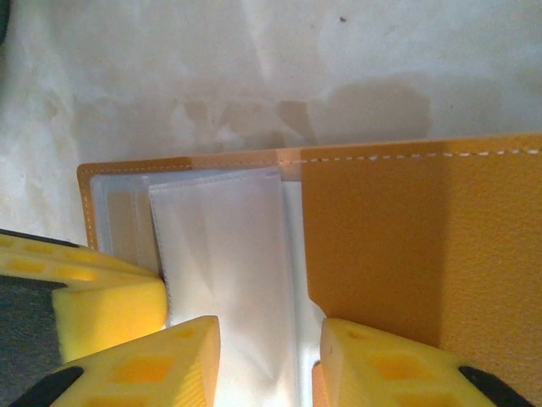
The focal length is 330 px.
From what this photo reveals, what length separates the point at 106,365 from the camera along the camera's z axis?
0.213 ft

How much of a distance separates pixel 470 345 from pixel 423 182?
38 mm

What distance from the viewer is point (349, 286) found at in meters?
0.09

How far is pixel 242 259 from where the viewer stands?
0.313 feet

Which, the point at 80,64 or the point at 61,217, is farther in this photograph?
the point at 61,217

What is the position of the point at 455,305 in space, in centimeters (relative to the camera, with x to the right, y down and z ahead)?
(4.1, 2.2, 7.4)

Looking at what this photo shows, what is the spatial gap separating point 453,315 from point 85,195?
0.14m

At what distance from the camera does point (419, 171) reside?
2.85 inches

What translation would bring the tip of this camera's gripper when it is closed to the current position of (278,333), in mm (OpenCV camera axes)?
(1, 1, 1)

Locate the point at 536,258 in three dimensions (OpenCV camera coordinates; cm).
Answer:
(5.2, 1.0, 6.5)

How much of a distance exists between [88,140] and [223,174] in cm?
8.6

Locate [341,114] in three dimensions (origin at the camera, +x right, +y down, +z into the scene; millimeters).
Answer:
(18, -23, 84)

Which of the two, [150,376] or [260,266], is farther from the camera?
[260,266]

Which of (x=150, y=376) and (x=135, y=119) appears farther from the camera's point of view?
(x=135, y=119)

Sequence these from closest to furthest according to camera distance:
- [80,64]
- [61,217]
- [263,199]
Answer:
[263,199]
[80,64]
[61,217]

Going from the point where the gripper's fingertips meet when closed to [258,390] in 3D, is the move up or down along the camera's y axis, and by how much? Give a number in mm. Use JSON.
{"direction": "down", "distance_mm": 23}

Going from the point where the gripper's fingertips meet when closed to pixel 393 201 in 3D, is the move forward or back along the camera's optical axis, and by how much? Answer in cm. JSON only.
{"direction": "back", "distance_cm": 1.7}

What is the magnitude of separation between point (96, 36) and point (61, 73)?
0.104ft

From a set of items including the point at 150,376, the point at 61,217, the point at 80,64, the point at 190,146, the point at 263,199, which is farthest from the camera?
the point at 61,217

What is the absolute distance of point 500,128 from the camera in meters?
0.07

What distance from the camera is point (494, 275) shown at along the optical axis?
0.07 meters

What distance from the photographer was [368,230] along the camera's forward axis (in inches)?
3.18

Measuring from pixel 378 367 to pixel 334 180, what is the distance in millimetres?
43

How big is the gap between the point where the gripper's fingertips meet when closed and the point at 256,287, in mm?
13

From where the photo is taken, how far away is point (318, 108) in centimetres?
8.7

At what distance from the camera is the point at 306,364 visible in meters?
0.09
